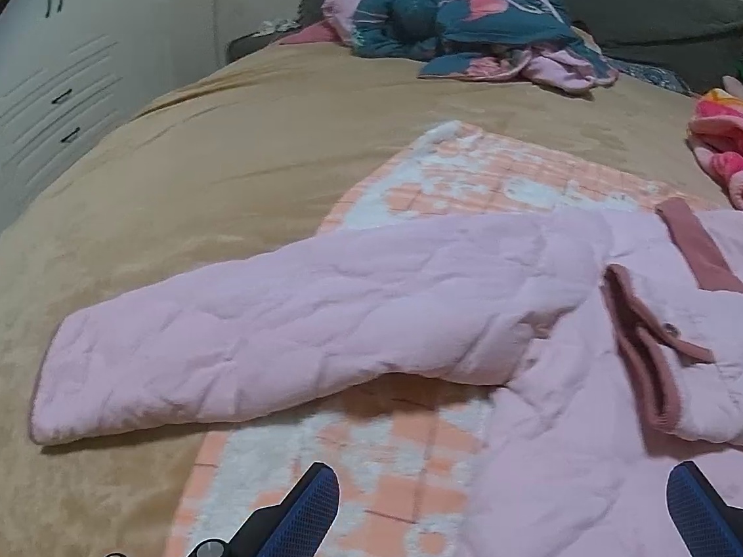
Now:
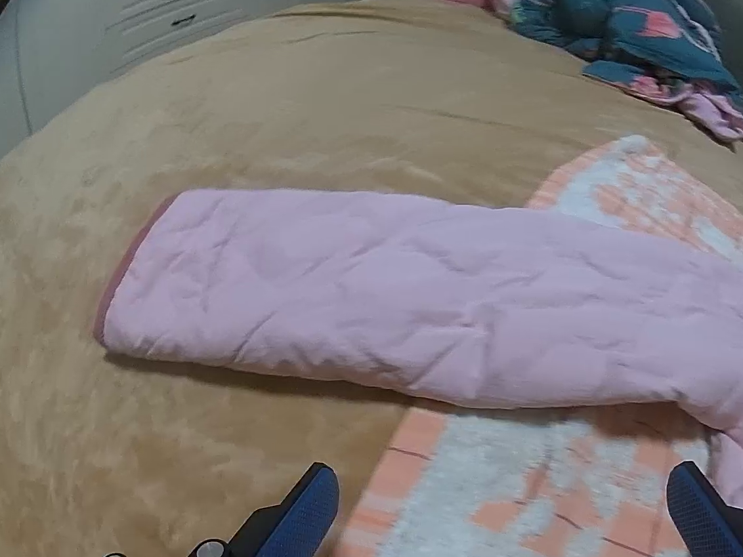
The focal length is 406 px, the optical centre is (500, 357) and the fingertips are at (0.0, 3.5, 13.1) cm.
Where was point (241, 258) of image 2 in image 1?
[99, 356]
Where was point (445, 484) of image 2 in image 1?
[231, 483]
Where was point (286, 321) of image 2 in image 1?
[119, 392]
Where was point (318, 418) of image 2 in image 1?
[157, 454]
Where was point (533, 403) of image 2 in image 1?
[274, 406]
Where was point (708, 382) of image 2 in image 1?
[429, 344]
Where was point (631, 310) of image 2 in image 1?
[367, 300]
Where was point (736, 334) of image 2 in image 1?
[506, 284]
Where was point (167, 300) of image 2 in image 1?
[62, 400]
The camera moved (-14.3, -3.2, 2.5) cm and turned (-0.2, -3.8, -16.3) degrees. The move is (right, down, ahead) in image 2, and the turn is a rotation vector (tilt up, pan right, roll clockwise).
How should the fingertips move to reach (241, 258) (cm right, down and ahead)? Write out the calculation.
Match in image 1: (99, 356)
Lens distortion: too large to triangulate
Depth by eye ≈ 20.0 cm
Right of the camera ≈ -15.4 cm
Down from the camera ≈ -5.9 cm
Offset = (right, down, depth) - fingertips = (-15.4, -5.9, 20.0) - (0.0, 3.5, 13.1) = (-15.4, -9.4, 6.9) cm
Between the fingers? no
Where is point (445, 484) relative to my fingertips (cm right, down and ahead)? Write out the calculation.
Match in image 1: (231, 483)
Lens distortion: too large to triangulate
Depth by eye ≈ 18.6 cm
Right of the camera ≈ -2.6 cm
Down from the camera ≈ 6.1 cm
Offset = (right, down, depth) - fingertips = (-2.6, 6.1, 18.6) - (0.0, 3.5, 13.1) = (-2.6, 2.6, 5.5) cm
Between the fingers? no
